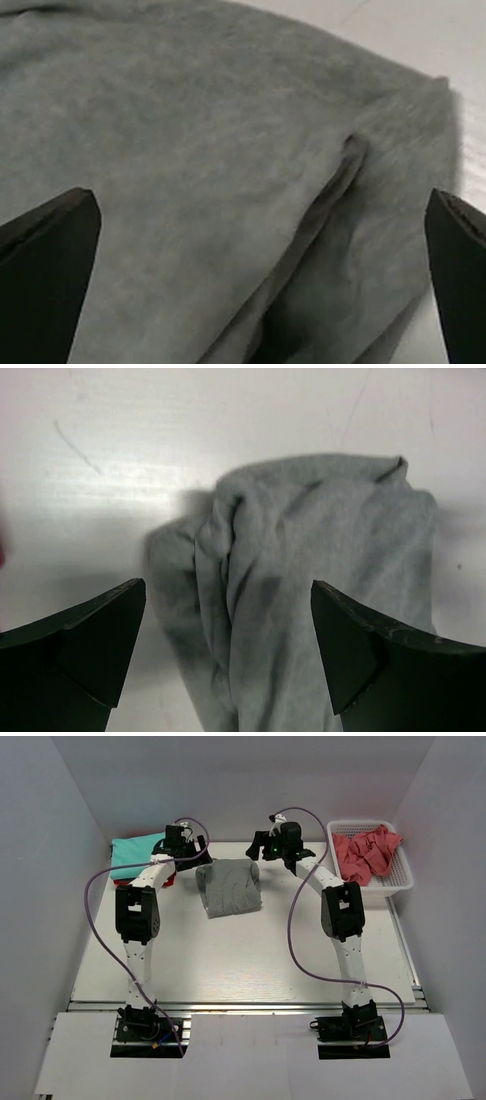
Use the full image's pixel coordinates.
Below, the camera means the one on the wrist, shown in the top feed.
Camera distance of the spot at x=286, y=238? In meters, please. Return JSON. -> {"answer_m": 0.224}
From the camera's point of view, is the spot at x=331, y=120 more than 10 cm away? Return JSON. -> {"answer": true}
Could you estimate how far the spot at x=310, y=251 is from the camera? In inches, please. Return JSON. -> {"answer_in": 9.3}
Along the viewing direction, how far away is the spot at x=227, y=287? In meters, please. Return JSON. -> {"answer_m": 0.227}
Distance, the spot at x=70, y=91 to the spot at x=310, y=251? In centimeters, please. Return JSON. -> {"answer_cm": 11.7}
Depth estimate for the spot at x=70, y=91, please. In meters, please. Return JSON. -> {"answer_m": 0.268}
